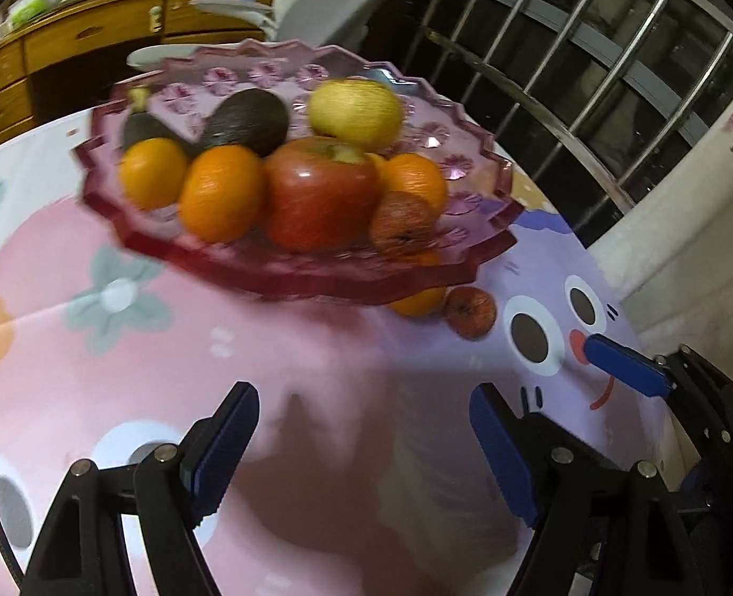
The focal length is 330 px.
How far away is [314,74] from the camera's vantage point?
246mm

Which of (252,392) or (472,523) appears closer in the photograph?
(252,392)

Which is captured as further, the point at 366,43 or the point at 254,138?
the point at 366,43

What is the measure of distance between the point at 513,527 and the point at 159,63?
54.8 centimetres

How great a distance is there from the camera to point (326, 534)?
0.120 metres

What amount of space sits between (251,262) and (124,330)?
3.77 inches

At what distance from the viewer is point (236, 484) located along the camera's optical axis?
0.398ft

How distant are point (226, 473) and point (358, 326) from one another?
0.385 ft

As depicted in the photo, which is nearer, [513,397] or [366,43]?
[513,397]

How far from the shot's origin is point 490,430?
0.091 metres

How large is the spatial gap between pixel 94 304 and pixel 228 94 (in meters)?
0.194

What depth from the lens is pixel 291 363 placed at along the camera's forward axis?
16.0cm

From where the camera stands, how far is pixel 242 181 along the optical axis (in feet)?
0.402

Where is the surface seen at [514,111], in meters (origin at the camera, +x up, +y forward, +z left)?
(0.342, 0.484, -0.273)

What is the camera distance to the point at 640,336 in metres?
0.285

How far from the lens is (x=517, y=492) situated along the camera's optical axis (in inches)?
2.64

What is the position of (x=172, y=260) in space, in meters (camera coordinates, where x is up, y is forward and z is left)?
(0.013, 0.095, 0.065)

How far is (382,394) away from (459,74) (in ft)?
2.246

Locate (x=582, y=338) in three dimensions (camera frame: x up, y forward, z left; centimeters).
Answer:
(-3.5, 24.4, -19.3)

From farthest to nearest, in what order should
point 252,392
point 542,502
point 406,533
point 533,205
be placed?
point 533,205 > point 406,533 > point 252,392 > point 542,502

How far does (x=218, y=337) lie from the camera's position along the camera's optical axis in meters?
0.154

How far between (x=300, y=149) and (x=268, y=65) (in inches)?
6.78

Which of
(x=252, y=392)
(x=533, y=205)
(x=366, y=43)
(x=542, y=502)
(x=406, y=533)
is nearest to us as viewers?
(x=542, y=502)
